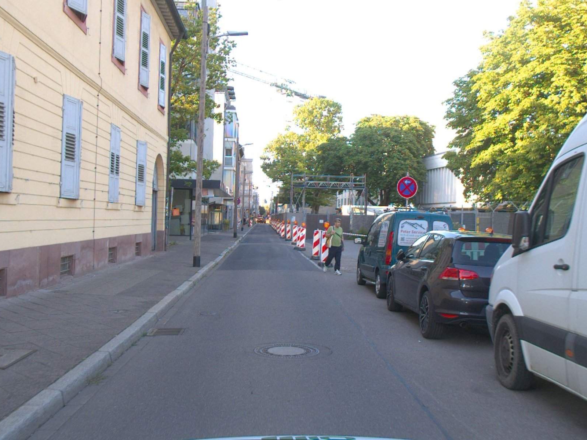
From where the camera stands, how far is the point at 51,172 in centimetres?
1141

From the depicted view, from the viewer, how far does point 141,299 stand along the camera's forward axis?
10.4 meters

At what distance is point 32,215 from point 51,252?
121 centimetres

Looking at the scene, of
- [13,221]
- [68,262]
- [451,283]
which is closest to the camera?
[451,283]

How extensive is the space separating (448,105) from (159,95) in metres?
28.0

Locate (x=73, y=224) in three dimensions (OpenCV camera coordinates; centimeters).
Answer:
(-479, 10, 1280)

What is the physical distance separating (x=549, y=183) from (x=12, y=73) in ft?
25.7

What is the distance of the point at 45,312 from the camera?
8.45 m

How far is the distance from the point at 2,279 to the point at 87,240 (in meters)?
4.28

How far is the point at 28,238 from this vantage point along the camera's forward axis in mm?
10343

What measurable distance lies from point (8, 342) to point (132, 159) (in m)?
12.4

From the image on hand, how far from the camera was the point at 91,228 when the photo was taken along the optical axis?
14.1 metres

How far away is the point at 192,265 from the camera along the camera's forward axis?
18544 millimetres

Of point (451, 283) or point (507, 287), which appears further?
point (451, 283)

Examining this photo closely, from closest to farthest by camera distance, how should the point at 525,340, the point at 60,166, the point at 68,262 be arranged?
the point at 525,340 < the point at 60,166 < the point at 68,262

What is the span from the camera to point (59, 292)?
10.8 meters

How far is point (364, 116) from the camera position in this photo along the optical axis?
76.9 m

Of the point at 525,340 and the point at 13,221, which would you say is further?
the point at 13,221

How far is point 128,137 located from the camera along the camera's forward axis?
17709 mm

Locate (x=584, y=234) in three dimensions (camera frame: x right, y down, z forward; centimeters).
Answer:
(220, 11, 454)

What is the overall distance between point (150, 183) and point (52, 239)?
1000 centimetres

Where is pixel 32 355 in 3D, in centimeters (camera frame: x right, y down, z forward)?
(-269, 133, 603)

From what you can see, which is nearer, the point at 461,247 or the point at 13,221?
the point at 461,247
